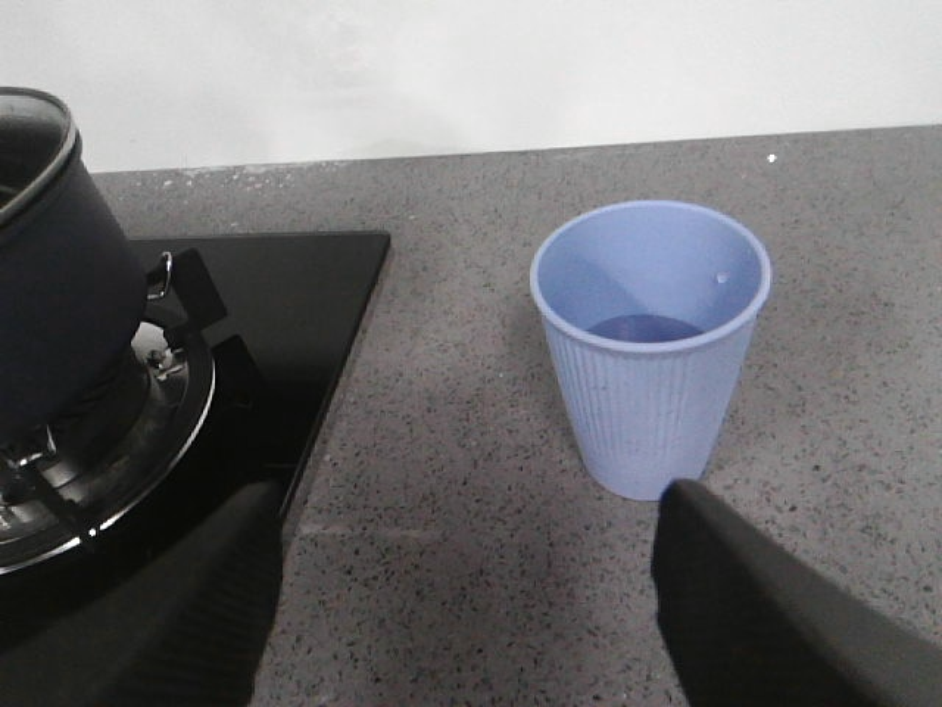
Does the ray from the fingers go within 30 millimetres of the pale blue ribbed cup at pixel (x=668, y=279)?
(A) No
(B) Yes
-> (A)
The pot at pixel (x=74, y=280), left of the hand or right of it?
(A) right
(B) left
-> (B)
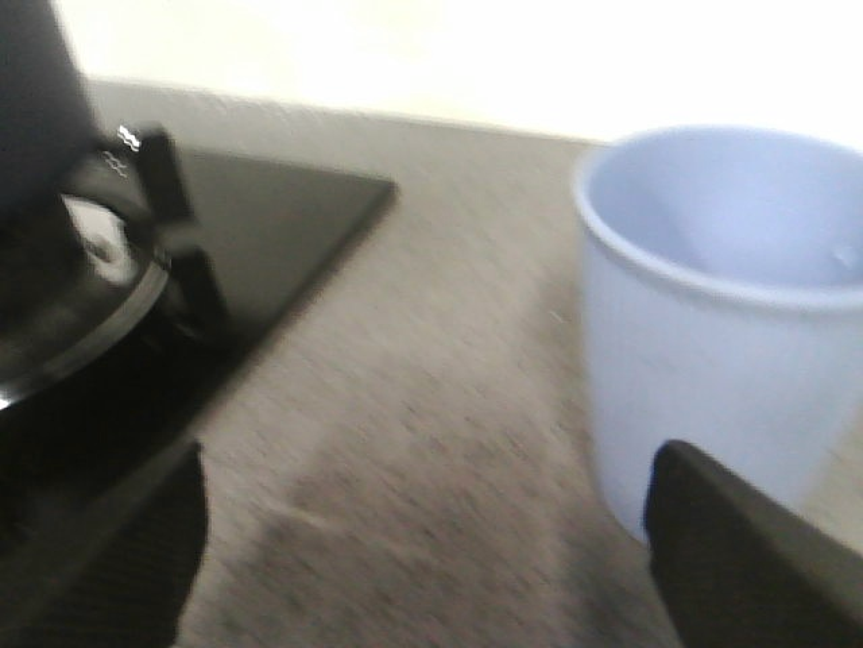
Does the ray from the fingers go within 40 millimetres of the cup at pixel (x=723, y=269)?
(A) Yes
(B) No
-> (B)
